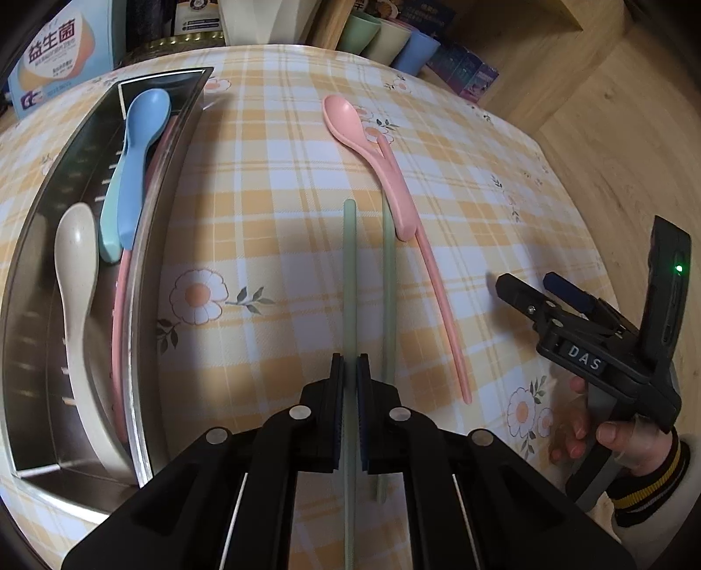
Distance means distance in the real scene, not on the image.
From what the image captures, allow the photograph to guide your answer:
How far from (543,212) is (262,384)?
0.402m

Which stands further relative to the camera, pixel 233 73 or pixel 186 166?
pixel 233 73

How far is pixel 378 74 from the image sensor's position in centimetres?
28.5

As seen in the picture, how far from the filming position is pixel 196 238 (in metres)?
0.131

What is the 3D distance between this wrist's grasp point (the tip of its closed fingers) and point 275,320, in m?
0.041

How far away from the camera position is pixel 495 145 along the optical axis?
13.27 inches

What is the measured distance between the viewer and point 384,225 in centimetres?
17.6

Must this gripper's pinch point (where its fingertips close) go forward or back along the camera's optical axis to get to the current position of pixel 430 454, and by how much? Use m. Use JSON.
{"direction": "back", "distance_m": 0.071}

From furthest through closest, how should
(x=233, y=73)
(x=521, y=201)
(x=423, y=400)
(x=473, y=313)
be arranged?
(x=521, y=201) > (x=233, y=73) > (x=473, y=313) > (x=423, y=400)

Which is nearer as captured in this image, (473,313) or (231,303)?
(231,303)

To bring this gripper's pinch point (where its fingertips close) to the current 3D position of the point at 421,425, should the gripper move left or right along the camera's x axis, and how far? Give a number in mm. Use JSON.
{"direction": "right", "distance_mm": 22}

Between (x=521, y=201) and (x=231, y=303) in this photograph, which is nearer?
(x=231, y=303)

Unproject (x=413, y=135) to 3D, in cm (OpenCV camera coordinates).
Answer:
(6.9, -16.5, 24.6)

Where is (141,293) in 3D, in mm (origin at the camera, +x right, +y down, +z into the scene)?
(-78, 1, 80)

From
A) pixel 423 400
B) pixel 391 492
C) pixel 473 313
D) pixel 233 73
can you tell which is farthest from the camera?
pixel 233 73

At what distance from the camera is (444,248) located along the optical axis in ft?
0.621

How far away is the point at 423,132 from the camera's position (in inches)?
10.15

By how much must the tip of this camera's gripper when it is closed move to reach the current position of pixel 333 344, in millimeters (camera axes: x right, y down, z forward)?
(-7, -8, 4)

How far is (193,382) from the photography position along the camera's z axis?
10.5 centimetres

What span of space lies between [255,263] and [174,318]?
2.06 inches

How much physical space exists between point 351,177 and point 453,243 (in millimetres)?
92

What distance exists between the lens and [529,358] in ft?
0.589

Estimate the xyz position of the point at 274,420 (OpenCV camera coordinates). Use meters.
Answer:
(-0.022, 0.039, 0.072)

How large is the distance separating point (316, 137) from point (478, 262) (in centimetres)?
16.6

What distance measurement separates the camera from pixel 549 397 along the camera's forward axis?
0.173 m

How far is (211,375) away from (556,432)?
0.272 metres

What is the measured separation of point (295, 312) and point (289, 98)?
0.214 metres
